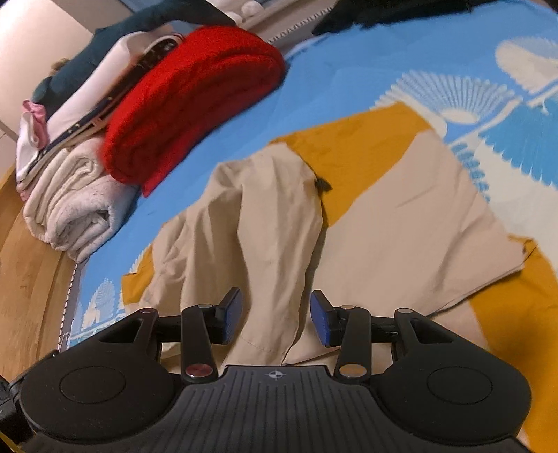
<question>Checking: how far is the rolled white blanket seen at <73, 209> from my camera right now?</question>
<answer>70.5 cm</answer>
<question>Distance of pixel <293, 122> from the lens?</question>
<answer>46.7 cm</answer>
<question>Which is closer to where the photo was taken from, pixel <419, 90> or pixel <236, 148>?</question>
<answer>pixel <419, 90></answer>
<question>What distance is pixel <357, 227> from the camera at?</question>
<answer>24.8 cm</answer>
